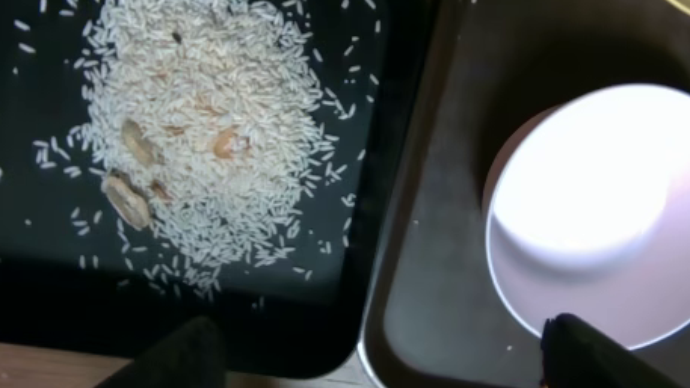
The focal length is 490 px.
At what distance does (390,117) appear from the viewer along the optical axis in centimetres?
22.6

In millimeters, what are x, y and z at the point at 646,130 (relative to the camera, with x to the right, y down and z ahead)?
(143, -30, 220)

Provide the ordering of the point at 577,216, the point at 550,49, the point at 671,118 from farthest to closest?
the point at 577,216 → the point at 550,49 → the point at 671,118

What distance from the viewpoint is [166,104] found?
222 mm

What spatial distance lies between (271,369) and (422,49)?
15.5 cm

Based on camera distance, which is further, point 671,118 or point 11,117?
point 11,117

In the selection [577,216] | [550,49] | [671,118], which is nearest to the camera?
[671,118]

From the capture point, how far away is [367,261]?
0.238 m

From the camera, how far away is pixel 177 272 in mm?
252

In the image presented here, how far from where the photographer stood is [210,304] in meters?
0.257

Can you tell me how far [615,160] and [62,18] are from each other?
0.267 m

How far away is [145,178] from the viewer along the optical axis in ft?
0.773

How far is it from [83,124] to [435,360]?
0.696 ft

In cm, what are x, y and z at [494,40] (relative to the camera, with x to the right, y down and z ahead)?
(7.1, -7.3, 22.4)

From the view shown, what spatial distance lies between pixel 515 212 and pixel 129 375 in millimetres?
209

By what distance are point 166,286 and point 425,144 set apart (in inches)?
5.78

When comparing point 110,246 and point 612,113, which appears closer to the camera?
point 612,113

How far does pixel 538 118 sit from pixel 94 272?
0.230 meters

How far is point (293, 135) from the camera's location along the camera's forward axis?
0.758ft

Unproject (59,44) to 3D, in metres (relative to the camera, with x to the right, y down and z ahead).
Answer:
(-0.126, -0.067, 0.222)

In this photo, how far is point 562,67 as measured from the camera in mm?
228

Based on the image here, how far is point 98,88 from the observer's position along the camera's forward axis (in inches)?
8.92

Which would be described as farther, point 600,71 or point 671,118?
point 600,71
